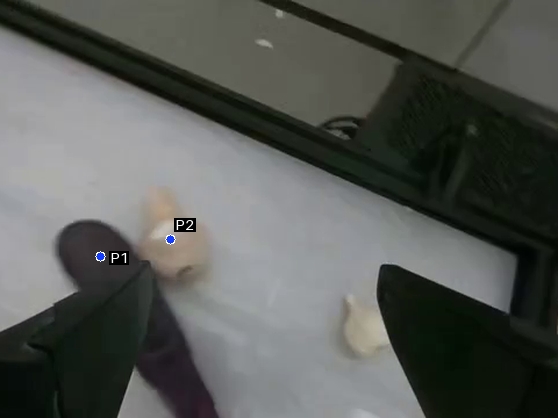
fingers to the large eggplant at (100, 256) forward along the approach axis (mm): 98
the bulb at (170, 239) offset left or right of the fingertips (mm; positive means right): -47
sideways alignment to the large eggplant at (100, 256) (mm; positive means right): -87
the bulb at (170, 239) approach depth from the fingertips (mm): 106
